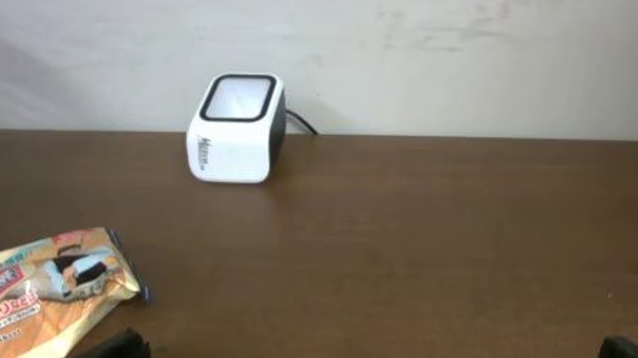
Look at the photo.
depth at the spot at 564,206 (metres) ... 0.449
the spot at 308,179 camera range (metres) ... 0.526
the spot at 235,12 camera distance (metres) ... 0.587
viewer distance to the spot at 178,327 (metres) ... 0.339
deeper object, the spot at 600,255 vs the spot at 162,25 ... spot at 162,25
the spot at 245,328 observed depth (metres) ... 0.332
